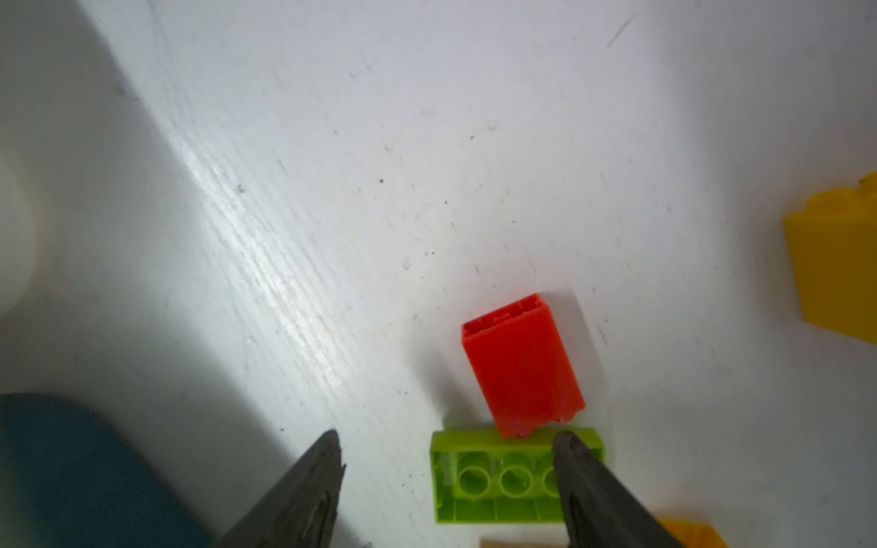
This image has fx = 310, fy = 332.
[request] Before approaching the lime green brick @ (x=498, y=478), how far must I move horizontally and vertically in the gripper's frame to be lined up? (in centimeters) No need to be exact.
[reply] 2 cm right; 3 cm down
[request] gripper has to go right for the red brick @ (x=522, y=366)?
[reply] Yes
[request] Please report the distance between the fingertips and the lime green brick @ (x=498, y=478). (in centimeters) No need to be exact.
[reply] 4 cm
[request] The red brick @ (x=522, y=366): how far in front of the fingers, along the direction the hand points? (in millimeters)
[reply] 19 mm
